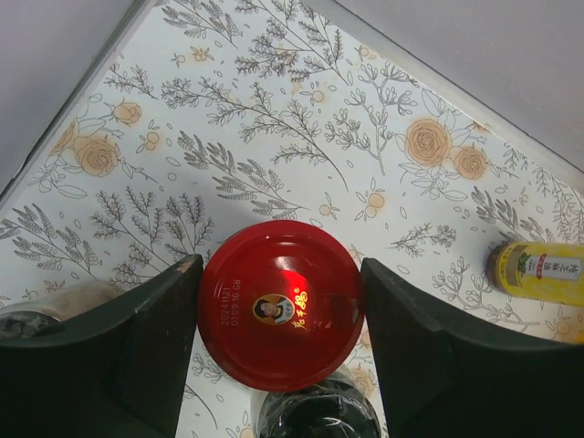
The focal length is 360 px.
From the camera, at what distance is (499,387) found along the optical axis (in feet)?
0.170

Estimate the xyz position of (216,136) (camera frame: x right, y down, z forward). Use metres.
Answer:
(-0.052, -0.065, 0.271)

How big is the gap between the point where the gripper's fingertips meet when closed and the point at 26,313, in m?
0.120

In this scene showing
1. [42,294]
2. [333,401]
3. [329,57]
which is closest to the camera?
[333,401]

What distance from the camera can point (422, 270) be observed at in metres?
0.285

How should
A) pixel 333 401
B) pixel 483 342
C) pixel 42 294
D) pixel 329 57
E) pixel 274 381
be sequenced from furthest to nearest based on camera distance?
pixel 329 57 → pixel 42 294 → pixel 333 401 → pixel 274 381 → pixel 483 342

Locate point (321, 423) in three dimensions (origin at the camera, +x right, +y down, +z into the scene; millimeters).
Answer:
(16, 88, 156)

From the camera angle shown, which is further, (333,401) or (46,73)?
(46,73)

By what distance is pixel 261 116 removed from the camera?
0.905ft

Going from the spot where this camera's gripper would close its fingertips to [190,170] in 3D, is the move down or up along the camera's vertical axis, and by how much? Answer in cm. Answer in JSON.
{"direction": "up", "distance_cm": 5.7}

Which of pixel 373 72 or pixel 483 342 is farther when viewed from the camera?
pixel 373 72

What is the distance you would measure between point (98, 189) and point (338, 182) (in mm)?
180

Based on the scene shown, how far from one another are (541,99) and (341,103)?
0.515 feet

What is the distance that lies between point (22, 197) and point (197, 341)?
16.3 cm

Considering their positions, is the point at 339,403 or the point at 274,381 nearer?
the point at 274,381

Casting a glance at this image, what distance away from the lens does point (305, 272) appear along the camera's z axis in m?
0.132

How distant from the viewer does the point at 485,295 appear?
11.45 inches

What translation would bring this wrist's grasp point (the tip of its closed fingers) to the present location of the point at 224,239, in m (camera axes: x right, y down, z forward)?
(-0.044, -0.005, 0.119)

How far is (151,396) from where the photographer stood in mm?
91

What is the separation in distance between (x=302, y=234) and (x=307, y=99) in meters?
0.179

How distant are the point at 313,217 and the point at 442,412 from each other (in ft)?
0.694

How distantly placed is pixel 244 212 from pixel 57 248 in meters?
0.136

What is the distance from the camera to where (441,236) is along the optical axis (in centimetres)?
28.9

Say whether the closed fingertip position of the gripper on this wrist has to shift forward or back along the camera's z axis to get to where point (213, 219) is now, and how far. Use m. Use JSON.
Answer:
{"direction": "forward", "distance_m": 0.119}

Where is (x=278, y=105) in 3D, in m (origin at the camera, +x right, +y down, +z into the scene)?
(-0.005, -0.091, 0.278)

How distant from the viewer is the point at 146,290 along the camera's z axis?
104 millimetres

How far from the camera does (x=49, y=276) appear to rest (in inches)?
9.95
